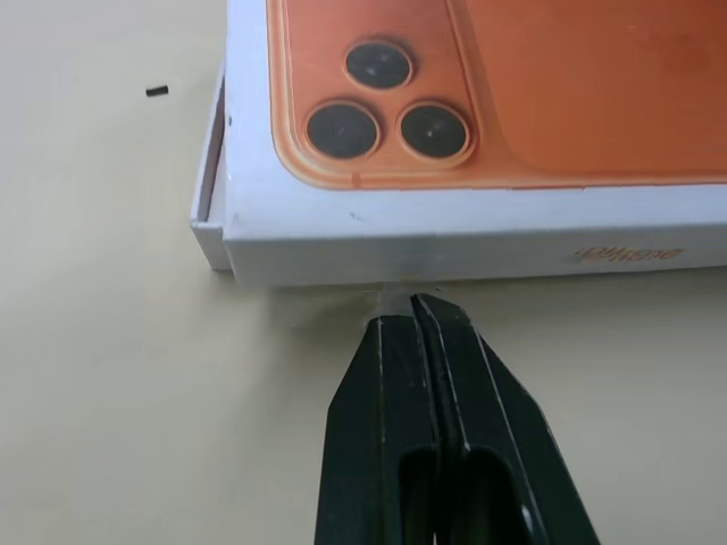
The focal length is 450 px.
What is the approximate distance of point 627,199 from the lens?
9.3 cm

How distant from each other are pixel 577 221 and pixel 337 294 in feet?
0.209

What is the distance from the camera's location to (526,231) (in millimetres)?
88

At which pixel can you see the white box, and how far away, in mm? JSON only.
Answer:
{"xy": [208, 193], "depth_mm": 107}

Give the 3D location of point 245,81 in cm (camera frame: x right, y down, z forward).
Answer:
(-2.6, -4.2, 9.7)

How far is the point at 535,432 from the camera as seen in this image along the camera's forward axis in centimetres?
6.0

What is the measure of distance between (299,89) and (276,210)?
3.1 cm

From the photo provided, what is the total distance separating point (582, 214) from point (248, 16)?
88mm

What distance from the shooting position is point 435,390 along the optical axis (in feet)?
0.211

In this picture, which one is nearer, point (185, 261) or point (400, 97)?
point (400, 97)

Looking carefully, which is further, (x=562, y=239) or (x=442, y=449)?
(x=562, y=239)

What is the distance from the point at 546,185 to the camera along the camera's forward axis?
0.303 ft

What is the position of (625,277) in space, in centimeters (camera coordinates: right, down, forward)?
(7.2, 0.1, 12.1)

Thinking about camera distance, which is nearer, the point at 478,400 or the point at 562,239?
the point at 478,400

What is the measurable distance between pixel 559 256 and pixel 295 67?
0.072 metres

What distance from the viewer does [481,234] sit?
0.088 m

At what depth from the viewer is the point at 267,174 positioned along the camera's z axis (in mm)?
88

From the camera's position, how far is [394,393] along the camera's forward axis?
0.063 meters
